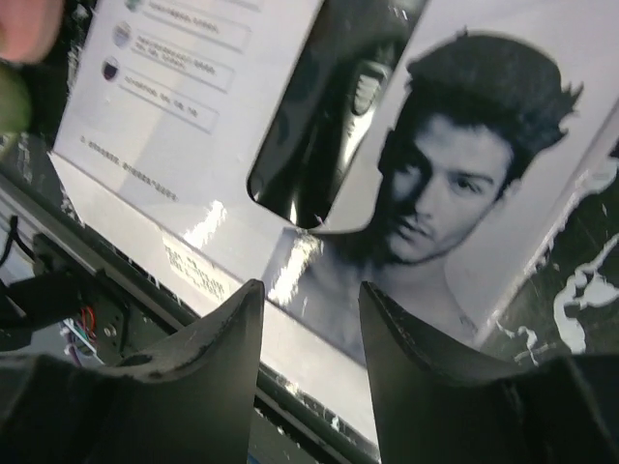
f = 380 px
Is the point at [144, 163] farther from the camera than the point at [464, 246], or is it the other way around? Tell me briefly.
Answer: The point at [144, 163], it's more distant.
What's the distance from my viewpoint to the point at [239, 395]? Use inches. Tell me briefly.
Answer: 4 in from the camera.
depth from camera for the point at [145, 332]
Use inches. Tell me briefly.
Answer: I'd say 17 in.
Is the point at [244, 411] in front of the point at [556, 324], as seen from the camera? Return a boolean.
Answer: True
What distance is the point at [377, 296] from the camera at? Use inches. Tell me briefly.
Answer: The depth is 5 in.
